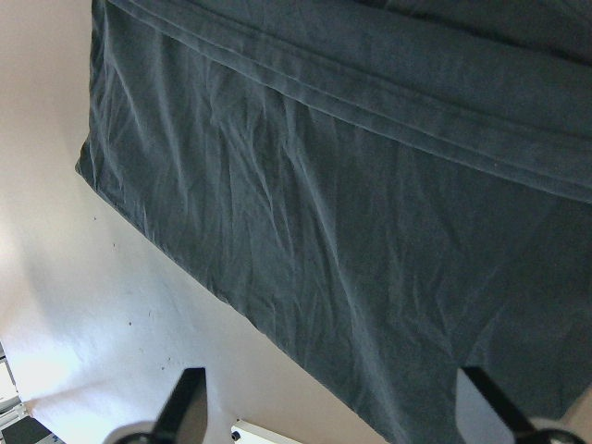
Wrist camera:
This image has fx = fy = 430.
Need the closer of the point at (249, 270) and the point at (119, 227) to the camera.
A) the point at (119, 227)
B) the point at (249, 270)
B) the point at (249, 270)
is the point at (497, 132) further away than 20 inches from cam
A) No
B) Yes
A) No
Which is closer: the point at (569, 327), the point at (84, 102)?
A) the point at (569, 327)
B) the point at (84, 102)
A) the point at (569, 327)
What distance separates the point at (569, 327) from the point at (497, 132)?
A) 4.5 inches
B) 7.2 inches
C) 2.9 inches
A) 4.5 inches
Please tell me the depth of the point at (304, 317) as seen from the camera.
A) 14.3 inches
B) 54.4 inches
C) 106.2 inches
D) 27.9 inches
A) 14.3 inches
